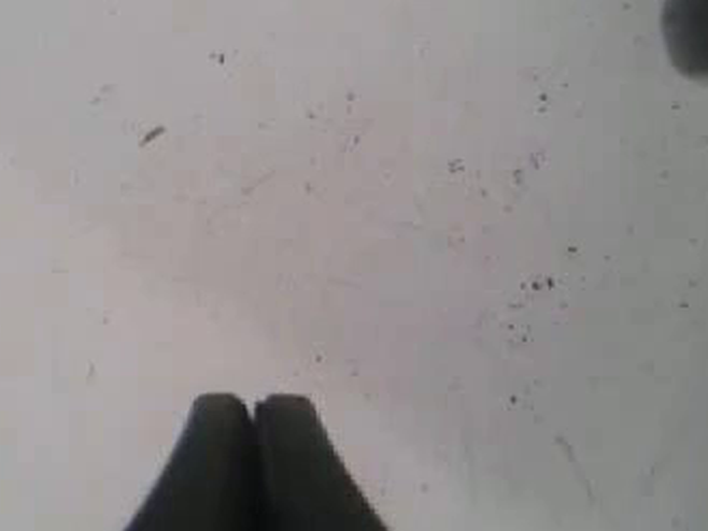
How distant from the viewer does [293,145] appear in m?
0.169

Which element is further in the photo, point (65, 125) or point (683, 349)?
point (65, 125)

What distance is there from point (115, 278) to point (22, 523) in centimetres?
4.4

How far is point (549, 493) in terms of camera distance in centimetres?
15.8

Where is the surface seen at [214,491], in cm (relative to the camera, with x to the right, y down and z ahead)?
(-1.2, 2.0, 9.4)

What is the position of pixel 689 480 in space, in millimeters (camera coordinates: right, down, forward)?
(45, 29, 154)

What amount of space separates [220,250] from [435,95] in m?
0.042

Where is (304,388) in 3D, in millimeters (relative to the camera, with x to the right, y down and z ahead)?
(-8, 19, 167)

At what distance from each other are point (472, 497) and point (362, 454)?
0.017 meters

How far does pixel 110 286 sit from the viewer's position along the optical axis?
176 mm

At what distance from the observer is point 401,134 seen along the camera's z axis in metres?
0.164

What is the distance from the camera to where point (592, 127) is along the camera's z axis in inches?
6.22

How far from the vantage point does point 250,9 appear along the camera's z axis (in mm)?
172

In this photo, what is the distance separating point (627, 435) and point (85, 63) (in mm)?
105

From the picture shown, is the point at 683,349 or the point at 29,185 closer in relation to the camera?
the point at 683,349

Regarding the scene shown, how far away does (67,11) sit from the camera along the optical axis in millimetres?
181

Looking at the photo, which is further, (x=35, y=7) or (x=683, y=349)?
(x=35, y=7)

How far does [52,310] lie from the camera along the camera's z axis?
17.8 cm

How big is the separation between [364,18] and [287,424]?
0.267 ft

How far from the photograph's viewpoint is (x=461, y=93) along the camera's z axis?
0.163 meters
